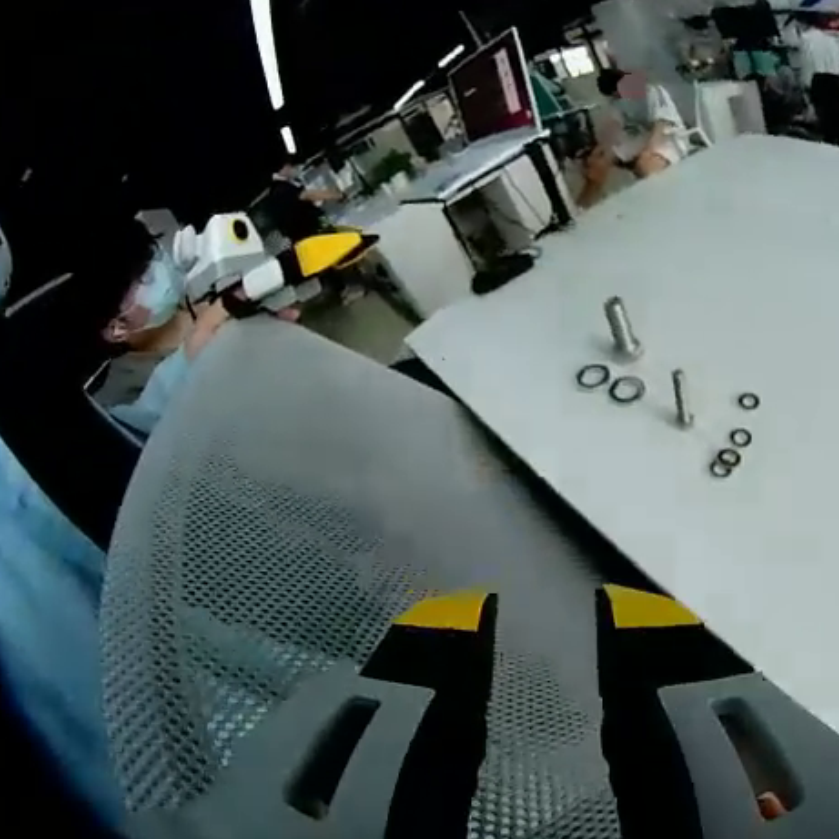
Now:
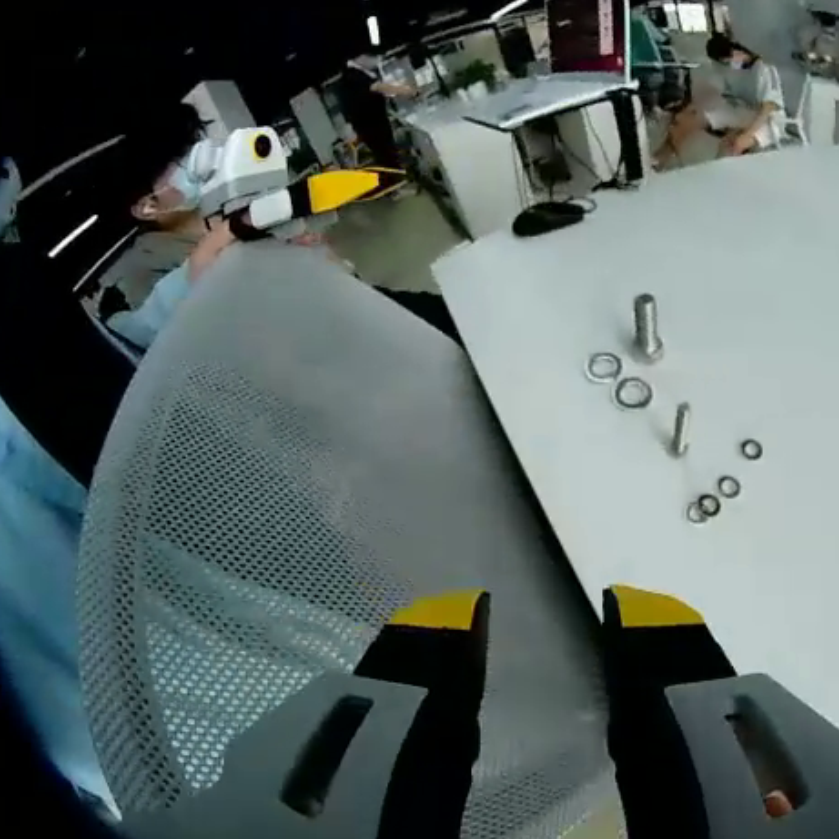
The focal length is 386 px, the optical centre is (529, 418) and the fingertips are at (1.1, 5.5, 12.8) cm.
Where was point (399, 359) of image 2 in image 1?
[400, 410]
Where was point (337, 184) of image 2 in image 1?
[323, 247]
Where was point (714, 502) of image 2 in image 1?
[733, 454]
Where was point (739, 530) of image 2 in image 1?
[759, 477]
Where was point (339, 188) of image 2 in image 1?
[325, 250]
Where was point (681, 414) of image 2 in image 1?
[677, 381]
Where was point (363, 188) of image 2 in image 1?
[347, 247]
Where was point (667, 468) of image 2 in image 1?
[677, 440]
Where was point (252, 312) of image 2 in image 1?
[255, 383]
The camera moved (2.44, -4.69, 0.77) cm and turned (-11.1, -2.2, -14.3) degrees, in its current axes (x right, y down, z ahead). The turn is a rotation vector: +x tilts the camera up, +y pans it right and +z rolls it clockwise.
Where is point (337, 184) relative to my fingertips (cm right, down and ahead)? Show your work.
In image 1: (323, 247)
Lens distortion: too large to triangulate
Estimated depth ≈ 19.7 cm
Right of the camera ≈ -12.7 cm
Down from the camera ≈ -15.5 cm
From the fingertips = (right, down, depth) - fingertips = (-12.7, -15.5, 19.7) - (1.1, 5.5, 12.8) = (-13.8, -21.0, 6.9) cm
Between the fingers? no
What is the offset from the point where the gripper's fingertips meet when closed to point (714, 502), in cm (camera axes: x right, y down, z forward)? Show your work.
In image 1: (733, 454)
Lens distortion: large, but it mostly cancels out here
Corrected for the turn = (733, 454) rotated by (11.1, 2.2, 14.3) degrees = (743, 431)
Parallax in y = 431 - 502 = -71 px
Pixels from centre = 431 - 418 = 13 px
Depth = (focal length × move down - pixels from centre × move ahead) / parallax = (386 × (-4.69) - 13 × 0.77) / (-71) = (-1810.34 - 10.01) / (-71) = -1820.35 / (-71) = 25.6 cm
Right of the camera ≈ 13.6 cm
Down from the camera ≈ 6.1 cm
From the fingertips = (right, down, depth) - fingertips = (13.6, 6.1, 25.6) - (1.1, 5.5, 12.8) = (12.5, 0.6, 12.8) cm
Between the fingers? no
